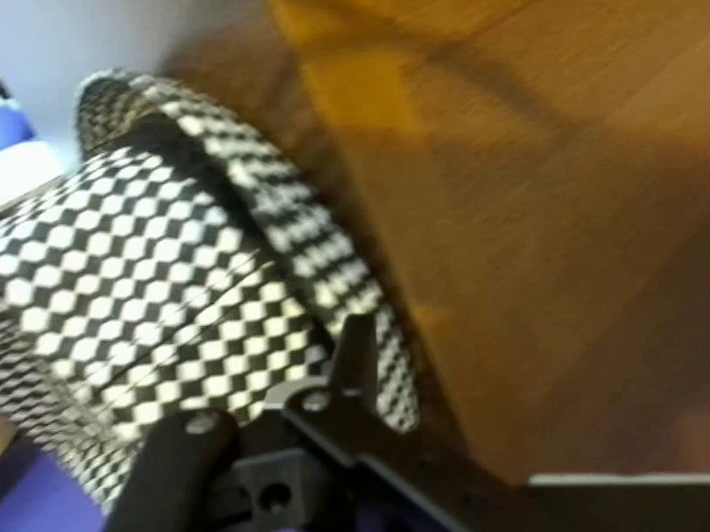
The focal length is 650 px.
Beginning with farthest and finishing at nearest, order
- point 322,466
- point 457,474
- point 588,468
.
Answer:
point 588,468 → point 322,466 → point 457,474

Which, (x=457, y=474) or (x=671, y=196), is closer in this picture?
(x=457, y=474)

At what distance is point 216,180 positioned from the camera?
0.22m

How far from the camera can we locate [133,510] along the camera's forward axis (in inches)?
3.65

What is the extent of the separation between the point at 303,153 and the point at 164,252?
54 mm

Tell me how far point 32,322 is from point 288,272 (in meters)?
0.08

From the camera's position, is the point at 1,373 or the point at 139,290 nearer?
the point at 139,290

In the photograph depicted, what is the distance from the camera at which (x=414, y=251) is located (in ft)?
0.70

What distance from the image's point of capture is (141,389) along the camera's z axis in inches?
8.03

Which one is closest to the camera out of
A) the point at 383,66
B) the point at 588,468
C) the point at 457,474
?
the point at 457,474

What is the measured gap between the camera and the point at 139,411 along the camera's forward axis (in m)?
0.20

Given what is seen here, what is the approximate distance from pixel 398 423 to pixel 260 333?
0.187 feet

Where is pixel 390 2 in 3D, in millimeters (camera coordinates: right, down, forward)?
(11, -80, 195)

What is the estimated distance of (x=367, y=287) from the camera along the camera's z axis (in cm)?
20.9

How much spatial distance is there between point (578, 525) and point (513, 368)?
0.17 m

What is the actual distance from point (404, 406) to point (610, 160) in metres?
0.14

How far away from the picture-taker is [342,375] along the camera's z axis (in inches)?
5.00

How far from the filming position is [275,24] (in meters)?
0.18

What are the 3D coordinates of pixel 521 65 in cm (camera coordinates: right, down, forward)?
(6.1, -7.4, 23.2)

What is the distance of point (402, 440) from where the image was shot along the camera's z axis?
97mm

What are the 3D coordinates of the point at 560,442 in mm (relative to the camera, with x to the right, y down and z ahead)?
(91, 78, 278)

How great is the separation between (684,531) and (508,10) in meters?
0.19

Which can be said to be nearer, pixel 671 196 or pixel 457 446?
pixel 457 446
